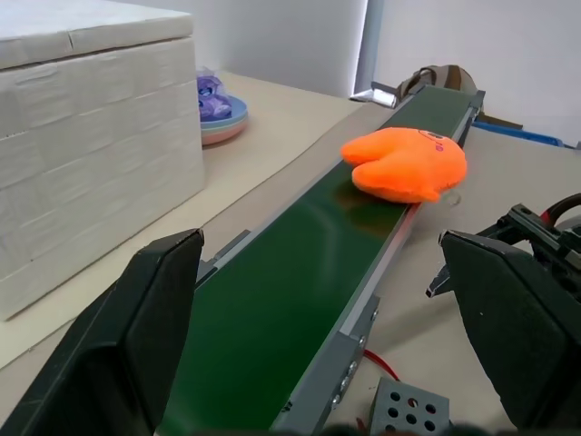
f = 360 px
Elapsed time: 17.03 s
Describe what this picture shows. A gripper's two dark fingers frame a green conveyor belt carrying an orange plush toy, with a white brick-patterned box and stacked plates holding a purple item to the left.
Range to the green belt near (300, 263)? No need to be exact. 0.23 m
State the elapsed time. 17.03 s
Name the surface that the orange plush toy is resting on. the green conveyor belt
